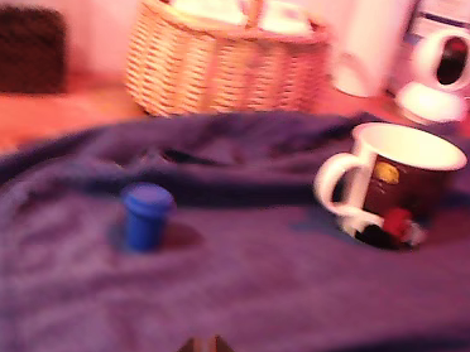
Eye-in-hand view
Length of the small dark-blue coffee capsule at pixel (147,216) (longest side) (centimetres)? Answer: 4.9 centimetres
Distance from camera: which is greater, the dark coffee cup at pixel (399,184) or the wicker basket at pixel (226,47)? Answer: the wicker basket
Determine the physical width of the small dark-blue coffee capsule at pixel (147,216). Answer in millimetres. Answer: 30 millimetres
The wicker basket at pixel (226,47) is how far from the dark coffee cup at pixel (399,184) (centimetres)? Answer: 22.2 centimetres
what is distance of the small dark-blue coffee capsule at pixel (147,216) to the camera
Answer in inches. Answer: 15.4 inches
